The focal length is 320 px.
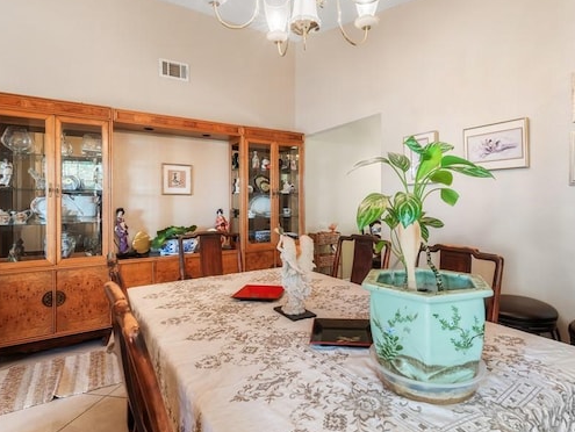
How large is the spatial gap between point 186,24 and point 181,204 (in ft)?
6.32

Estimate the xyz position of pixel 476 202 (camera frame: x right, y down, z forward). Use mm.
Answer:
(1484, -108, 2446)

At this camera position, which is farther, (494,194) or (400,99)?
(400,99)

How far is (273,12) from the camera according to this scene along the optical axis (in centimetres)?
176

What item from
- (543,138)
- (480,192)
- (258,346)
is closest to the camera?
(258,346)

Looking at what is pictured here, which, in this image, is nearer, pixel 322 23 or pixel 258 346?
pixel 258 346

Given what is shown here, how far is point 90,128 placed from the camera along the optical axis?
2887 millimetres

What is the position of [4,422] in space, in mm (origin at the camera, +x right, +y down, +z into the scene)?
(-1612, 1175, 1992)

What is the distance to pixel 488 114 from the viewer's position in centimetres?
234

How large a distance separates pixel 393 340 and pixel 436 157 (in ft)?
1.56

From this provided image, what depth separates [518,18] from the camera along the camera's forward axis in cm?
216

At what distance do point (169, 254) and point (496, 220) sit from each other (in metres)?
2.84

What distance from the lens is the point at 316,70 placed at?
3.87m

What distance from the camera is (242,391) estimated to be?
33.5 inches

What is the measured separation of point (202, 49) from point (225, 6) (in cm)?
53

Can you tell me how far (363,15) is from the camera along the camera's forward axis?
5.42 feet

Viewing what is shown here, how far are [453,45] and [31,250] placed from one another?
3792 millimetres

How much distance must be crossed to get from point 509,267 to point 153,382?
2463 millimetres

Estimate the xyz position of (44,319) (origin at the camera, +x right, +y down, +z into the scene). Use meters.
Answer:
(-1.89, 0.81, 2.68)

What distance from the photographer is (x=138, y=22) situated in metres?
3.24

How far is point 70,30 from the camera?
9.74ft

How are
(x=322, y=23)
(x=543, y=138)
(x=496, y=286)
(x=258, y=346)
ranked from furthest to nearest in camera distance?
(x=322, y=23)
(x=543, y=138)
(x=496, y=286)
(x=258, y=346)

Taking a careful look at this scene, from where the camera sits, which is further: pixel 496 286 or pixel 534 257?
pixel 534 257
